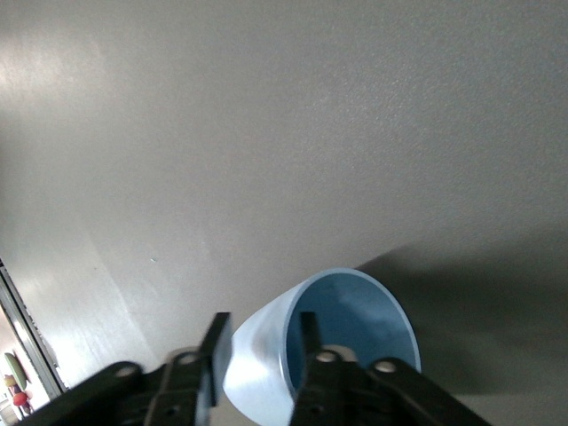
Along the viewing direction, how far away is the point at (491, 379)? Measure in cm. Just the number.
16.0
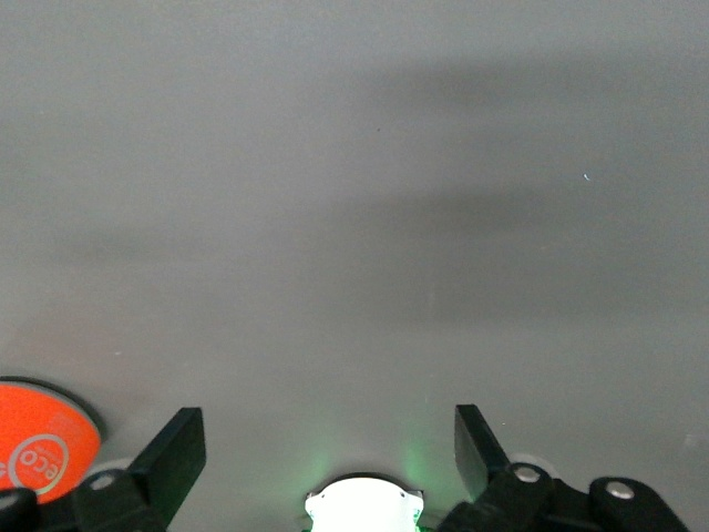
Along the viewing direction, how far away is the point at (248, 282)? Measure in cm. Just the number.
45.9
